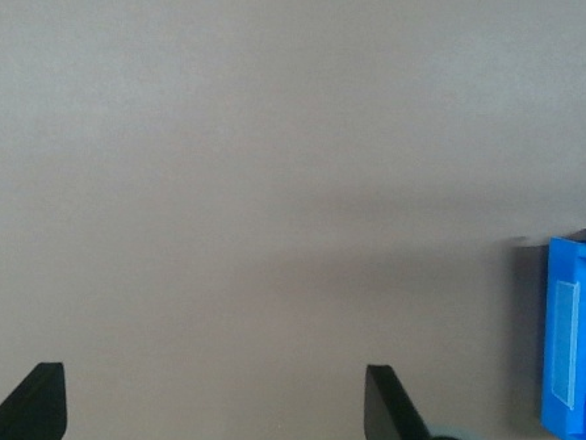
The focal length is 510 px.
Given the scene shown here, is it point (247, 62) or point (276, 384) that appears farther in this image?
point (276, 384)

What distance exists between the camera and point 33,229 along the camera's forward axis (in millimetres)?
588

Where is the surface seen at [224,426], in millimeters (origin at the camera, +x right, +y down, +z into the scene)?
(-89, 263, 650)

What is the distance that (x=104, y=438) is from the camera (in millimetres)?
641

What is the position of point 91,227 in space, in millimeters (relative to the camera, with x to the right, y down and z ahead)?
(-243, 10, 594)

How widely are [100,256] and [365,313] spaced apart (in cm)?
33.1

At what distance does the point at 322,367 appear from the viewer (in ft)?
2.123

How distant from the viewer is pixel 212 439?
0.652 metres

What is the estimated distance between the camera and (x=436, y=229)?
0.630m

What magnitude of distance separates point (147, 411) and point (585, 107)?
647mm

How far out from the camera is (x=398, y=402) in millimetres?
131

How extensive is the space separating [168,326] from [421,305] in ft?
1.023

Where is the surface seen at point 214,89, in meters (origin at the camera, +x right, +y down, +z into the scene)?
(-0.091, -0.150, 0.579)

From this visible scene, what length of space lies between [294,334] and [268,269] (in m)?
0.088

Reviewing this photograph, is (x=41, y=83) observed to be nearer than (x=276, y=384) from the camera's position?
Yes

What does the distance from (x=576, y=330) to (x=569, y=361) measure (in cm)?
4.1

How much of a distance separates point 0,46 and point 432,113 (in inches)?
19.93

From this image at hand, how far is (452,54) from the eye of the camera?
1.958ft

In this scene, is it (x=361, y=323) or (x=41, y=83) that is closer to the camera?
(x=41, y=83)

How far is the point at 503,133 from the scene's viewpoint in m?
0.617

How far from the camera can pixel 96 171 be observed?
58.3 cm
